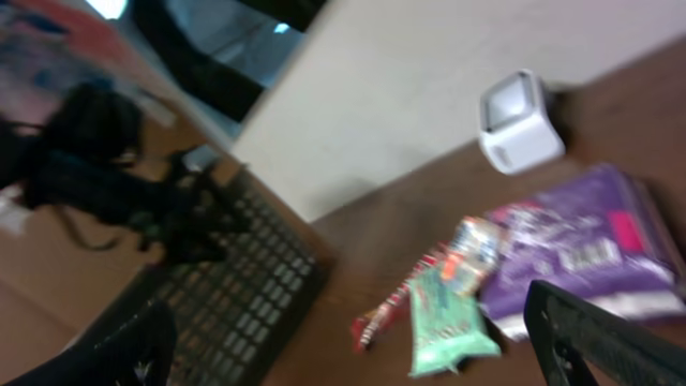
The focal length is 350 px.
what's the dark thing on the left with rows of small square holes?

it looks like a plastic basket or crate with a grid of holes in its side.

Kindly provide the distance between the spot located at (520, 123) and the basket located at (247, 311). In cm, please. Roughly is fine. Format: JSON

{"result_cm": 52}

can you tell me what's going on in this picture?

it's a tilted, blurry view of a brown tabletop with several colorful packets and a small white device on it, a dark basket and black robotic-looking equipment to the left, and dark gripper tips at the bottom edge.

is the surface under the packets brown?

yes, it's brown

Camera distance of the spot at pixel (623, 270), in cm? Roughly is fine. Format: JSON

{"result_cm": 22}

